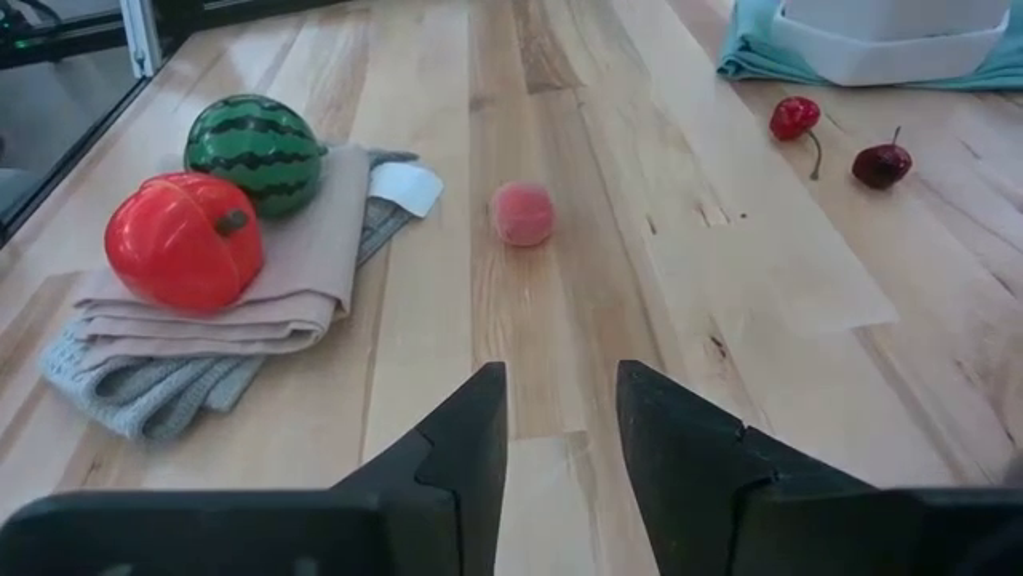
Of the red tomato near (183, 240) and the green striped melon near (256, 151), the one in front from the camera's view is the red tomato.
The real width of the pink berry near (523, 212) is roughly 3 centimetres.
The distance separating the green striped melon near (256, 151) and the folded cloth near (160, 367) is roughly 10 centimetres.
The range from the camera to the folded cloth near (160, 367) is 22 centimetres.
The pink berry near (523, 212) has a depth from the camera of 25 centimetres.
